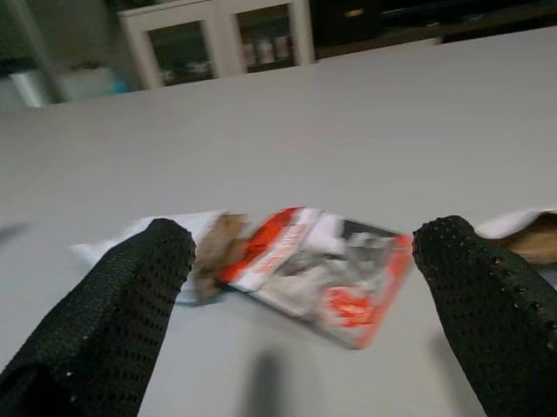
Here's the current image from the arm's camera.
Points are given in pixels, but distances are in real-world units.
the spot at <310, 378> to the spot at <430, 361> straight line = 5.1 cm.
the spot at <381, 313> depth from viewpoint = 17.0 cm.
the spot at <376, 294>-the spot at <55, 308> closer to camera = The spot at <55, 308>.
